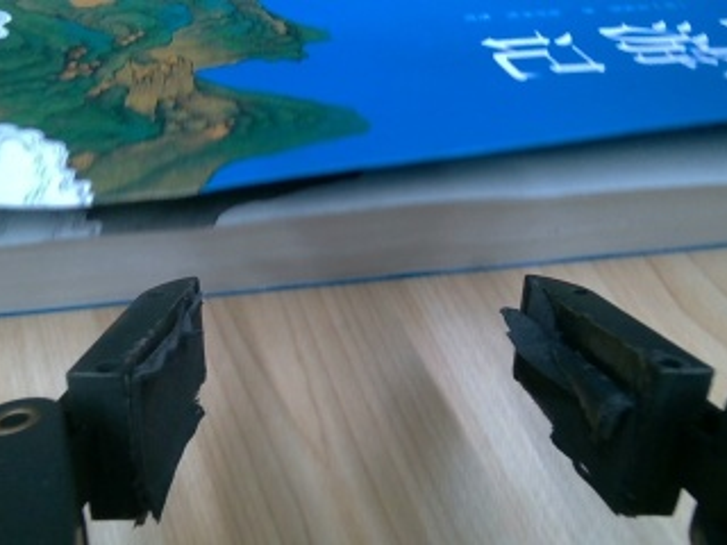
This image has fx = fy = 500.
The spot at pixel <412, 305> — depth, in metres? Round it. Roughly 0.13 metres.
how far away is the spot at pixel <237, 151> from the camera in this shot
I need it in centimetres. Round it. Roughly 10 centimetres.
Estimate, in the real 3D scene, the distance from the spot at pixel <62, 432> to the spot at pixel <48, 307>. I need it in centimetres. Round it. Roughly 8 centimetres.
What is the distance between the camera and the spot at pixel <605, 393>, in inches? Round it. Roughly 3 inches.
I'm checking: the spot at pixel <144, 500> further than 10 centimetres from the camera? No.
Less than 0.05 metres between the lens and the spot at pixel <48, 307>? No.
